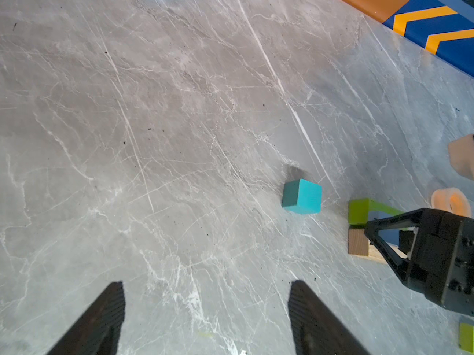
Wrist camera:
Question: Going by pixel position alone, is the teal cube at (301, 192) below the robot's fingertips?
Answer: No

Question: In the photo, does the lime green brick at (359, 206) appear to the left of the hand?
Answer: No

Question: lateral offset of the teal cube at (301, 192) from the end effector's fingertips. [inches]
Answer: Right by 4.2 in

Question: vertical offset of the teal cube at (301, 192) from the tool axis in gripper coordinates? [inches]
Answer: Down by 2.7 in

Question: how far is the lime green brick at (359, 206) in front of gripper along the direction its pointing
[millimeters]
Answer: 185 mm

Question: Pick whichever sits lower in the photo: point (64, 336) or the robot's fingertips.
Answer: Point (64, 336)

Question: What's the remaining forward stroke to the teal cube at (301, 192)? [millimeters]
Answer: 163 mm

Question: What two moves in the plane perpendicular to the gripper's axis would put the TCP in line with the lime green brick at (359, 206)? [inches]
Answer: Right by 7.6 in; down by 4.1 in

